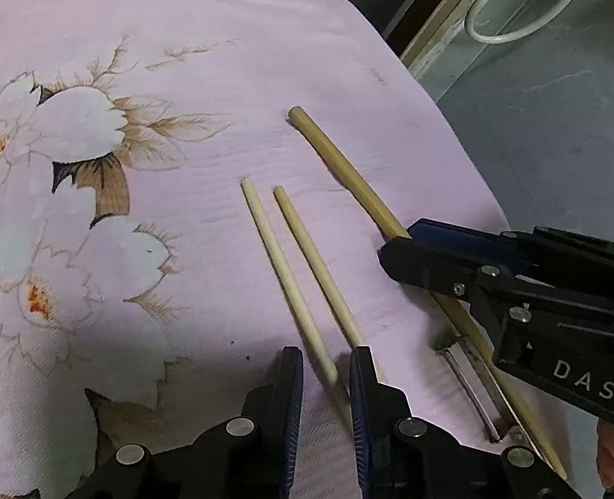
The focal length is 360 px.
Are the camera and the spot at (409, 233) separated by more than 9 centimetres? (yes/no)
yes
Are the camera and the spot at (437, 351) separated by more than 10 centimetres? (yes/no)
yes
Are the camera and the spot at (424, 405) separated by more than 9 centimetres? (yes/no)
yes
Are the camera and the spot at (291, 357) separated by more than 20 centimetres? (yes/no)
no
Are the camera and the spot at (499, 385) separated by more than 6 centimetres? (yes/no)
yes
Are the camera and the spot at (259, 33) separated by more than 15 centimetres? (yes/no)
yes
